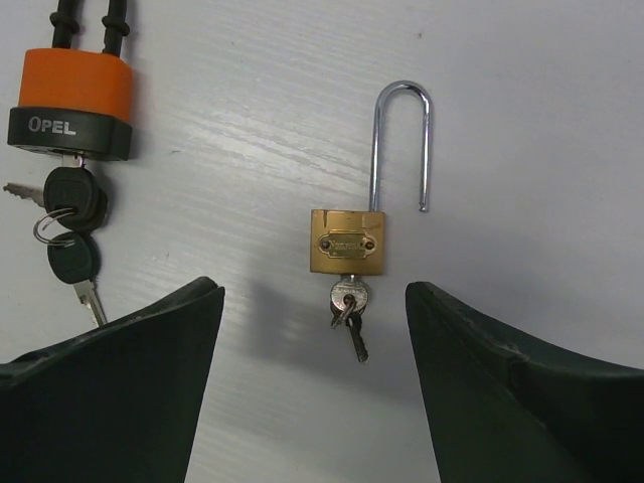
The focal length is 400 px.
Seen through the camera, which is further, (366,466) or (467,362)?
(366,466)

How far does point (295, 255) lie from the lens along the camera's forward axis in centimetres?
17.3

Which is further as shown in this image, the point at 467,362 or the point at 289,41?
the point at 289,41

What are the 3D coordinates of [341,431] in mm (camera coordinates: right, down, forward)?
(10, 86, 176)

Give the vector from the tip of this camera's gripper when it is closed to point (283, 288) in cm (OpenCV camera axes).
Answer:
(-1.3, 0.3, 2.5)

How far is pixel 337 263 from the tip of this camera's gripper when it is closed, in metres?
0.018

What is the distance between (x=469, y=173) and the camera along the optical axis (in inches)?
6.44

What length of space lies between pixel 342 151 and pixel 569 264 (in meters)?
0.105

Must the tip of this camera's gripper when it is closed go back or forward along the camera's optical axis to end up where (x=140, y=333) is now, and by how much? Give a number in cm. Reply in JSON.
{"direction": "back", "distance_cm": 6.0}

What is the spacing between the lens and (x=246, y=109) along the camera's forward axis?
0.172m

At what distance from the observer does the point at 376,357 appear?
172 millimetres

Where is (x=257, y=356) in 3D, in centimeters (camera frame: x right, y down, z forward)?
(-2.8, 5.3, 17.8)

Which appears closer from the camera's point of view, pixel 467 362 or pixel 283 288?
pixel 467 362

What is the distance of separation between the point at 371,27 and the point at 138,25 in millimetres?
103

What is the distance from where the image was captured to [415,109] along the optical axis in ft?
0.539

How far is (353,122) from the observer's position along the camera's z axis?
6.58 inches

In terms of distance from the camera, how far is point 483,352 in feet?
0.270

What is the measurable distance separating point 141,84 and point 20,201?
82 millimetres

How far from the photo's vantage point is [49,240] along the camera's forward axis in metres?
0.177

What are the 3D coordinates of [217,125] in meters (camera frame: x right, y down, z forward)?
(-0.045, -0.050, 0.173)

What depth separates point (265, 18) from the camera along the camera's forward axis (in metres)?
0.169

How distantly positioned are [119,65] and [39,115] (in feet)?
0.122

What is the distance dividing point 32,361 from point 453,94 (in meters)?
0.163

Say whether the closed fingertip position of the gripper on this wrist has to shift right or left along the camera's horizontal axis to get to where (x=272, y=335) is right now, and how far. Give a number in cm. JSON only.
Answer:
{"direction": "left", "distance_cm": 1.9}

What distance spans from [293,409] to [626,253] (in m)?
0.155
